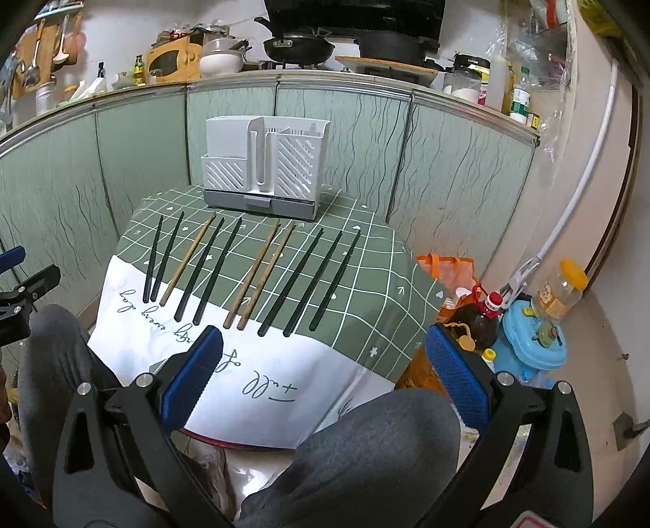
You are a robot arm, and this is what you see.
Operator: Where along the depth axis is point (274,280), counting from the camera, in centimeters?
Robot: 33.8 centimeters.
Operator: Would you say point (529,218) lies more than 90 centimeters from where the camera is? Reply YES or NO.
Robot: NO.
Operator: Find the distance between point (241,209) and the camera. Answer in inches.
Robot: 18.6 inches.
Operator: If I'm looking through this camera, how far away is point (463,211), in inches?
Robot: 28.9 inches.
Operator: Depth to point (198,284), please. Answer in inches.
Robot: 12.3 inches.
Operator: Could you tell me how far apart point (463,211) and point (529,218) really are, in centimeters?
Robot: 24.0 centimeters.
